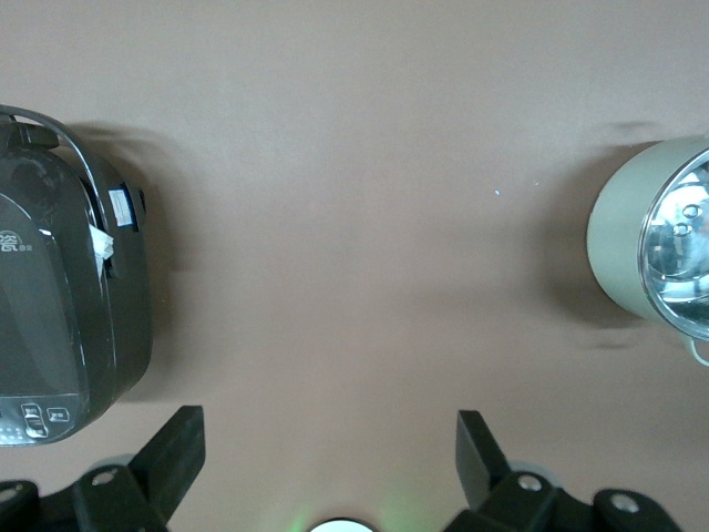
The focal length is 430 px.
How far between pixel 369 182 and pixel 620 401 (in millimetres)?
517

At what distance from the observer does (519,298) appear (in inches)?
24.88

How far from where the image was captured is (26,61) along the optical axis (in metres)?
0.572

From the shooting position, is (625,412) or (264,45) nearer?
(264,45)

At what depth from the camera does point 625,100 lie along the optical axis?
1.880 feet

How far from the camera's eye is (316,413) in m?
0.675

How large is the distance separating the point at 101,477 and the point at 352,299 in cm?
53.5

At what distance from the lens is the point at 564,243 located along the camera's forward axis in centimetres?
61.4

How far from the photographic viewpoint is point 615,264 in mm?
531

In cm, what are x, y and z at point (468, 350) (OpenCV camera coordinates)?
(16.7, 12.1, 65.0)

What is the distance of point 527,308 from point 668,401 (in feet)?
0.908

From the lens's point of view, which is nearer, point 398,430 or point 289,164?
point 289,164

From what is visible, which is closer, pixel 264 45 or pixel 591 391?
pixel 264 45

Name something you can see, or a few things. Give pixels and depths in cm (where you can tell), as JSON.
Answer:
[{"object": "pot", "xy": [655, 245]}, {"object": "black rice cooker", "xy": [68, 288], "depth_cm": 44.1}]

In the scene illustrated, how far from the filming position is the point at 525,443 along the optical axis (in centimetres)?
68.1

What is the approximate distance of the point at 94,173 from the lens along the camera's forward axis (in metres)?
0.474

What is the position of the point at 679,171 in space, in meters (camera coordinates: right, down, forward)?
(0.346, -0.107, 0.457)

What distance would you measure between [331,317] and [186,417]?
50.3 cm
